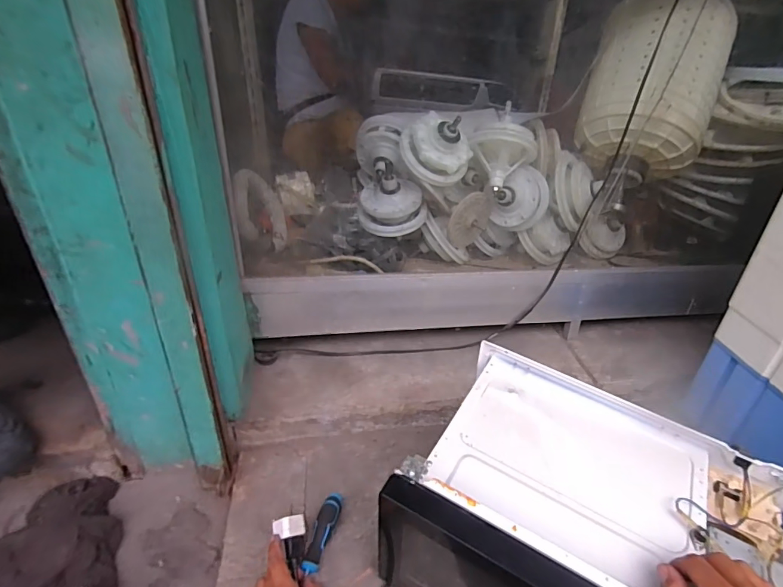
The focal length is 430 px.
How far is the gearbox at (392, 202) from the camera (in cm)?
87.0
